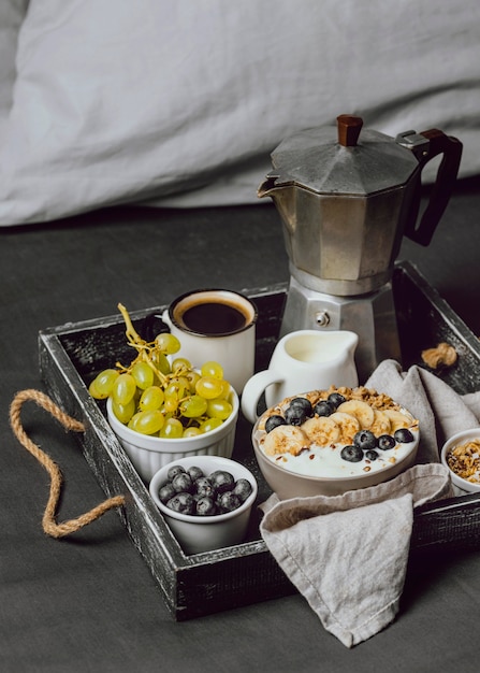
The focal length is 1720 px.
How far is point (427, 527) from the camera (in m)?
1.244
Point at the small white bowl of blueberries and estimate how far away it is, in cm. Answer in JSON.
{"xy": [205, 501], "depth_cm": 122.9}
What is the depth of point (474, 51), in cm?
171.3
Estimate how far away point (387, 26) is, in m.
1.681
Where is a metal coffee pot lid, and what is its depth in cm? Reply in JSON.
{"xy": [342, 160], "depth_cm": 134.1}
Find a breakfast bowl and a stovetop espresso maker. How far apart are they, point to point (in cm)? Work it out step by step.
Breakfast bowl: at (334, 442), depth ≈ 124.8 cm
Stovetop espresso maker: at (354, 225), depth ≈ 134.9 cm
Offset in the image plane ≈ 16.5 cm
Depth offset = 134.9 − 124.8 = 10.1 cm
Straight-line distance = √(offset in the image plane² + depth offset²) = √(16.5² + 10.1²) = 19.3 cm
